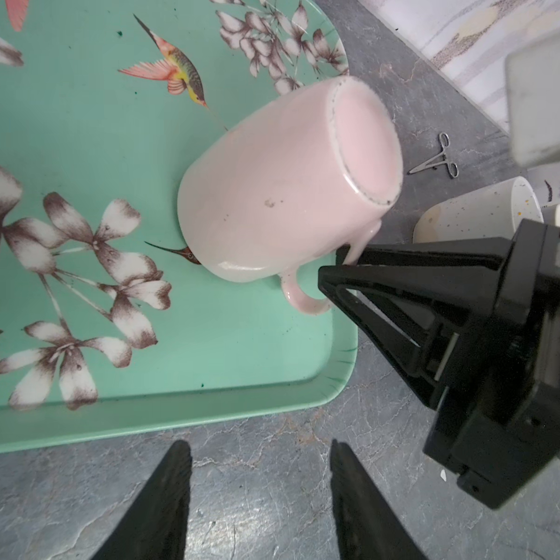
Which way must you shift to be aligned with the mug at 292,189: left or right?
right
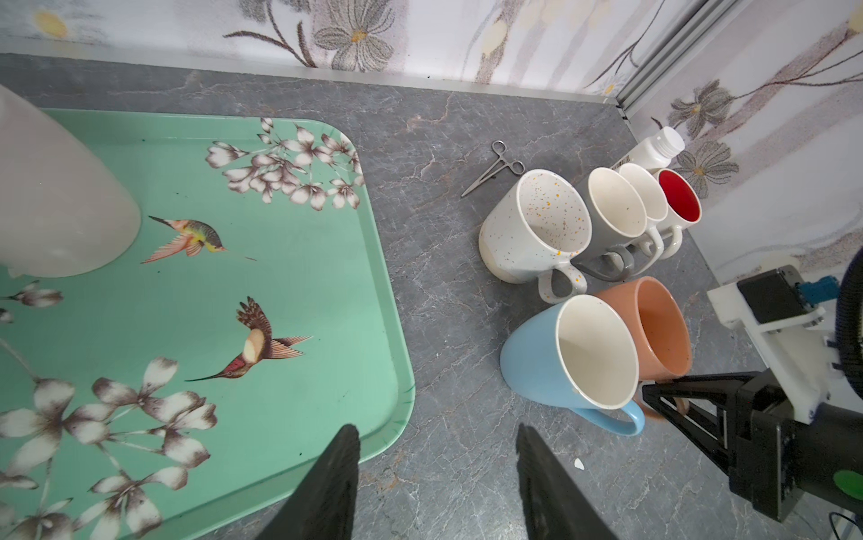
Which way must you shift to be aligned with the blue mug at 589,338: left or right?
right
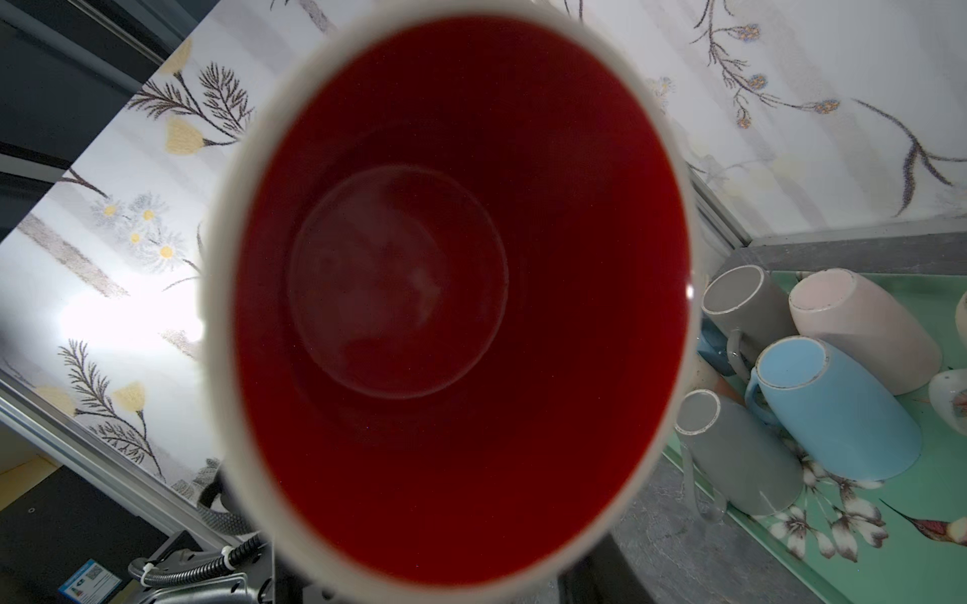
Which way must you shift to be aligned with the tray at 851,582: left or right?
right
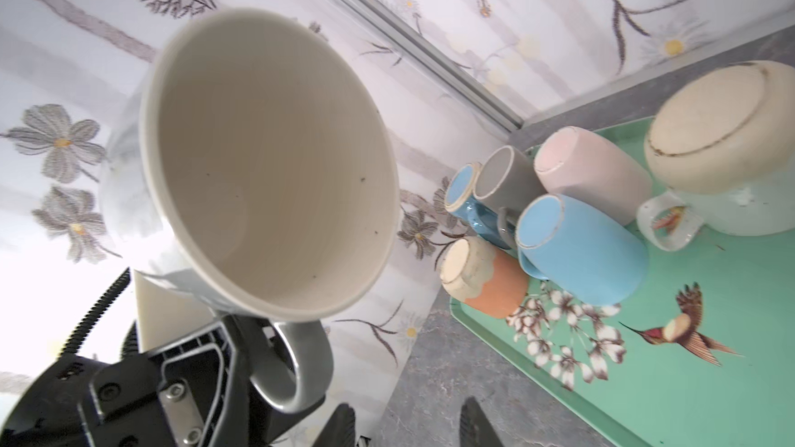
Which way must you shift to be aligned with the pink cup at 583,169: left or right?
right
